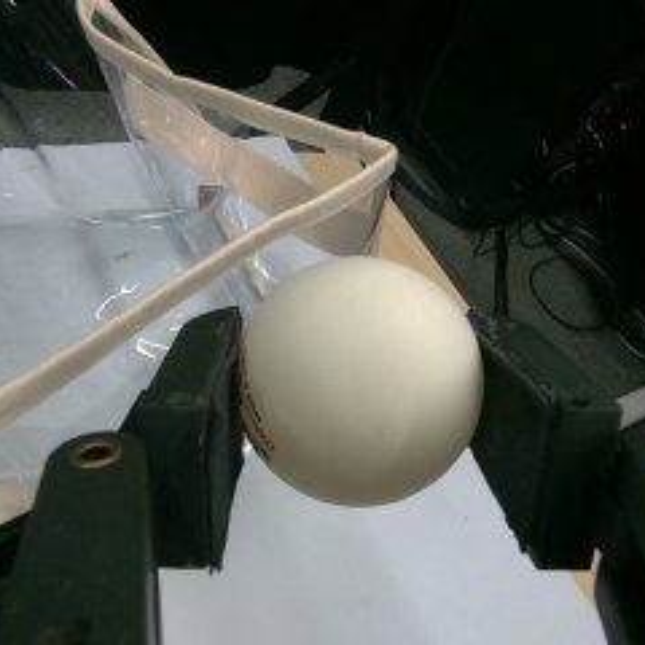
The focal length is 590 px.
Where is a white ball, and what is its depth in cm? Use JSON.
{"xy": [358, 361], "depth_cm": 8.3}
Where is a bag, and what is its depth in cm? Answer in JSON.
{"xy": [20, 197], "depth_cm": 39.7}
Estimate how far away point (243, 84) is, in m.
1.587
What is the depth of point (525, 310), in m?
1.547
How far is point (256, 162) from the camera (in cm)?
30.0
